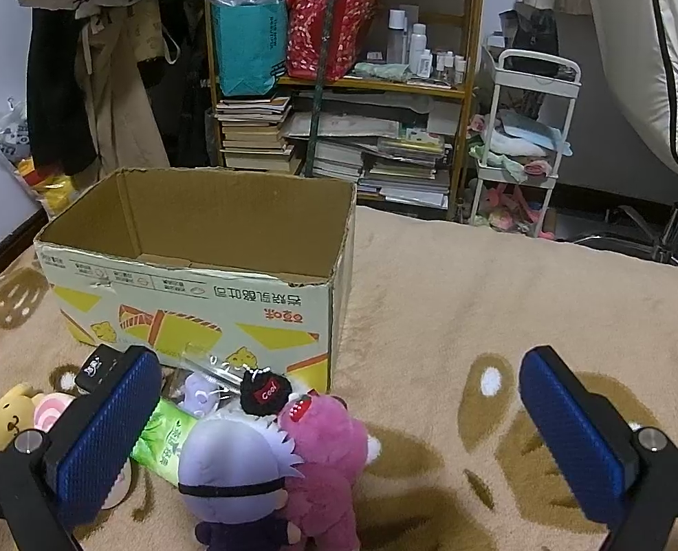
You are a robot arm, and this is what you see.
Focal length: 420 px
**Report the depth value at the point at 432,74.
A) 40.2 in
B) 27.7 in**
A

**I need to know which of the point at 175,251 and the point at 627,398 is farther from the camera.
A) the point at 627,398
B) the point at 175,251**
B

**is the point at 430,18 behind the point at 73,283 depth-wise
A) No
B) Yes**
B

